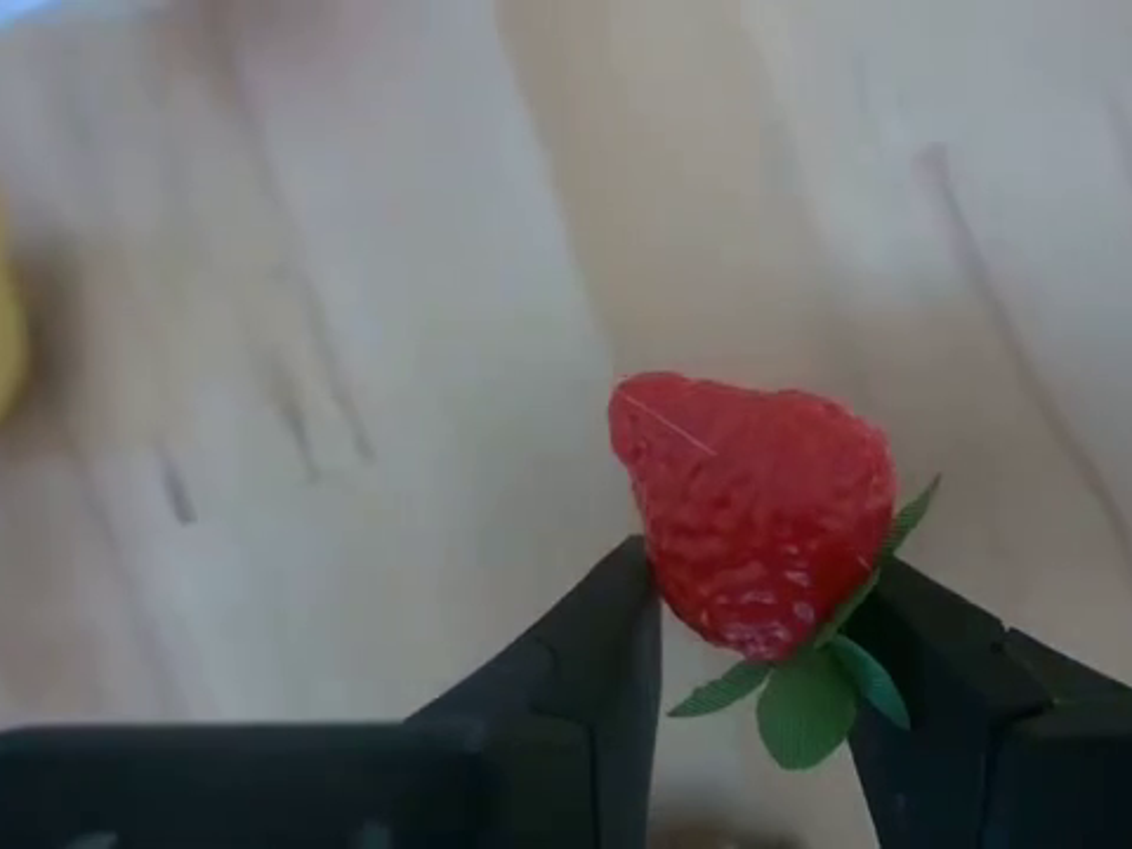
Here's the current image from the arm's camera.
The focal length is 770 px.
[request] How wide is the red strawberry at (762, 475) from the gripper's point of view (inches)? Roughly is fine. Just the number.
[reply] 1
[request] Compute the depth of the red strawberry at (762, 475) in camera coordinates. [inches] Roughly is fine. Just the number.
[reply] 3
